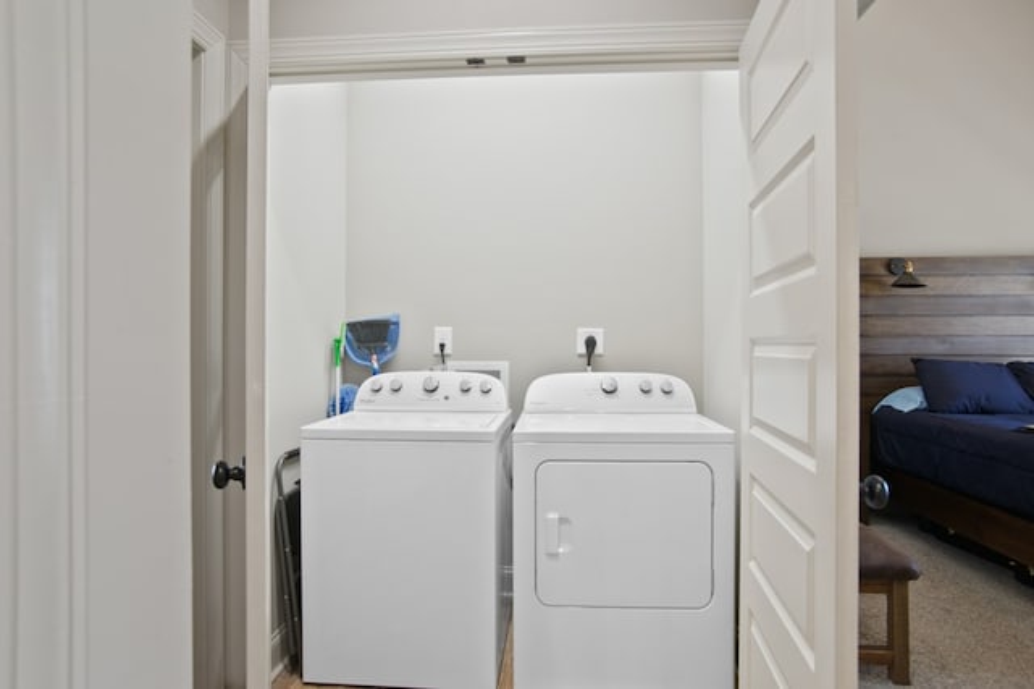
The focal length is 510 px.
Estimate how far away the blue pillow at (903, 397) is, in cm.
340.4
